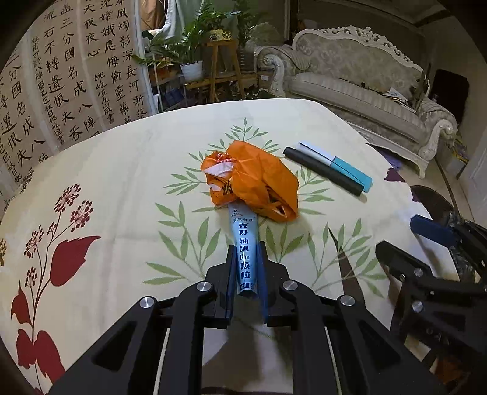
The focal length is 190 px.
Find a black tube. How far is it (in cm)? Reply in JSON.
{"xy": [355, 188], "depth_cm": 16.2}
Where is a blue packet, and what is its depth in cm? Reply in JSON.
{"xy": [242, 217], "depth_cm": 13.7}
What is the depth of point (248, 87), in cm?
231.5
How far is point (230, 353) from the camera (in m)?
0.09
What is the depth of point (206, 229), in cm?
14.3
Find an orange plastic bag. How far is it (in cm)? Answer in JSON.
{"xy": [247, 173], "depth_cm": 12.3}
